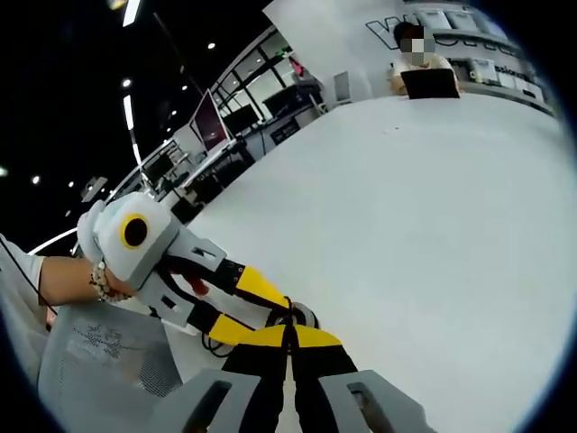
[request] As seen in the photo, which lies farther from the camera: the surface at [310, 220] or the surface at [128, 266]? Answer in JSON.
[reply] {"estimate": "surface at [310, 220]"}
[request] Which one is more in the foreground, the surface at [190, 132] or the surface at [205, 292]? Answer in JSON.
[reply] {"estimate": "surface at [205, 292]"}
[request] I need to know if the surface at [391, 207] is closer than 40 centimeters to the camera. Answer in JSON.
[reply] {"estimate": true}
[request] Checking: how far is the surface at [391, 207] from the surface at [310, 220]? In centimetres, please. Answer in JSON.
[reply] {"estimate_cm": 10.4}
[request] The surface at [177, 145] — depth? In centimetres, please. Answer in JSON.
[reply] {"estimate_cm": 442.3}
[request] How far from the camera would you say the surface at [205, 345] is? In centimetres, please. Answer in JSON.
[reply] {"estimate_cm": 17.1}
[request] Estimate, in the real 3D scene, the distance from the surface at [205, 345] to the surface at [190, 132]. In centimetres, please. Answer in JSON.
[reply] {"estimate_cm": 603.0}
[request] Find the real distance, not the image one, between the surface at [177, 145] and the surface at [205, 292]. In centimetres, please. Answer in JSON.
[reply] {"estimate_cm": 590.0}
